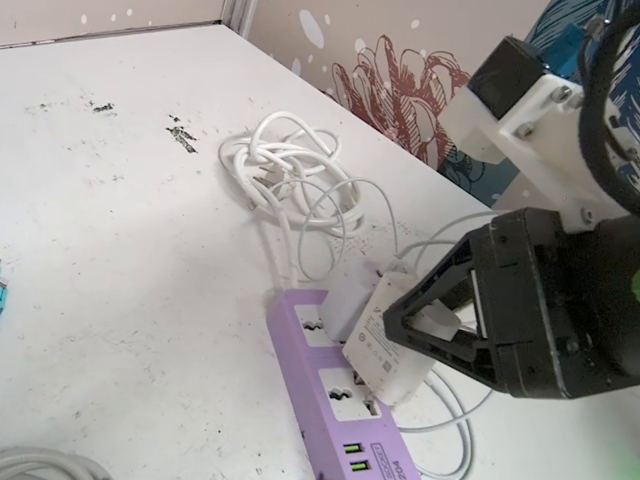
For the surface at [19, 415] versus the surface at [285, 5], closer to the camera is the surface at [19, 415].
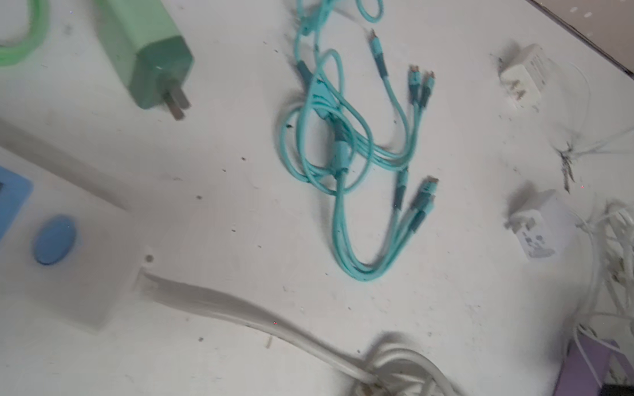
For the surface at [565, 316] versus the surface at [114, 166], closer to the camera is the surface at [114, 166].
